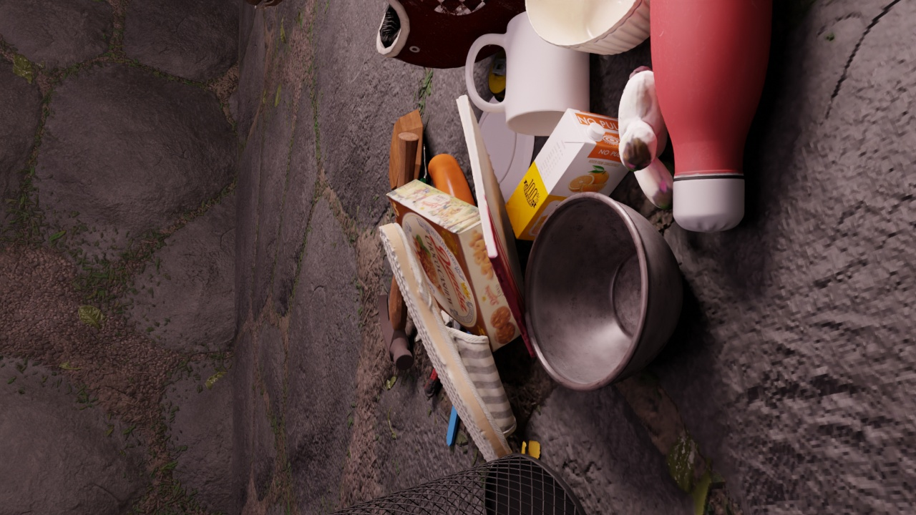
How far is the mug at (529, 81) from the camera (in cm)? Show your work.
Edges: (465, 73), (589, 73)
Actual size ≈ 11.1 cm
Size in the image = 589 − 465 = 124 px
Focal length ≈ 660 px
Depth = focal length × actual size ÷ size in the image = 660 × 11.1 ÷ 124 = 59.1 cm
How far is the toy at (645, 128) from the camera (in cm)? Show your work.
Edges: (640, 66), (656, 206)
Actual size ≈ 10.2 cm
Size in the image = √((656 − 640)² + (206 − 66)²) = 141 px
Depth = focal length × actual size ÷ size in the image = 660 × 10.2 ÷ 141 = 47.7 cm
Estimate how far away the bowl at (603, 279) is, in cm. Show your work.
Edges: (592, 192), (592, 390)
Actual size ≈ 14.9 cm
Size in the image = 390 − 192 = 198 px
Depth = focal length × actual size ÷ size in the image = 660 × 14.9 ÷ 198 = 49.7 cm
